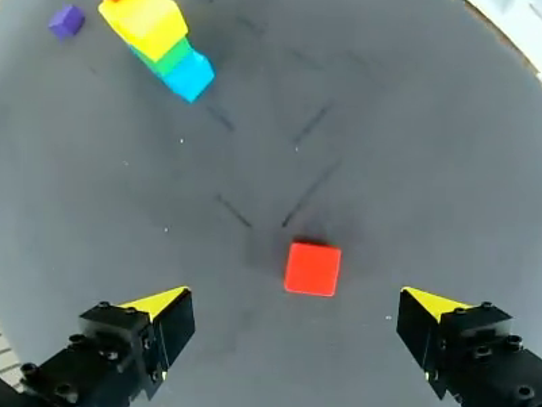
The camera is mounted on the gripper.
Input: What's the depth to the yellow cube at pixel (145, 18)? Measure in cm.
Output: 12.4 centimetres.
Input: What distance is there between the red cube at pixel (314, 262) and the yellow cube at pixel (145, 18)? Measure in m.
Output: 0.179 metres.
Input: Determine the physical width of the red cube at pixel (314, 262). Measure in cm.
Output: 3.1 centimetres.
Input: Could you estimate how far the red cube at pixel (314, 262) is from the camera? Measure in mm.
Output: 166 millimetres.
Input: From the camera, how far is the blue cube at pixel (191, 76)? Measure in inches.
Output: 7.4 inches.
